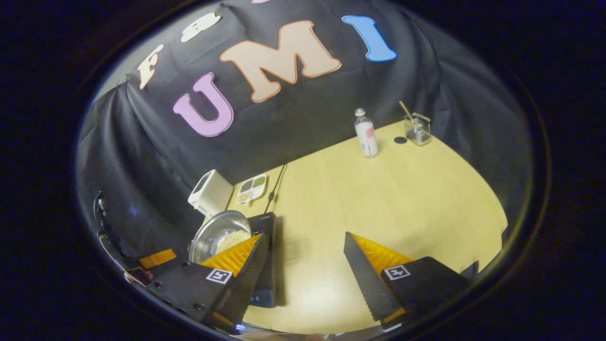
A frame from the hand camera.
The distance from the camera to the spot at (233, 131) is 55.3 cm.
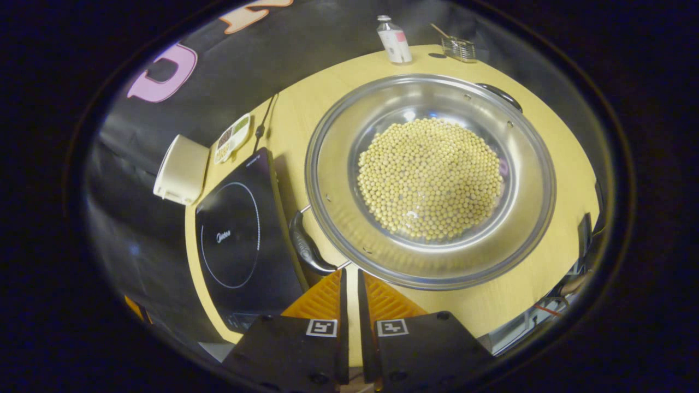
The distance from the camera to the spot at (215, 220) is 25.3 cm.
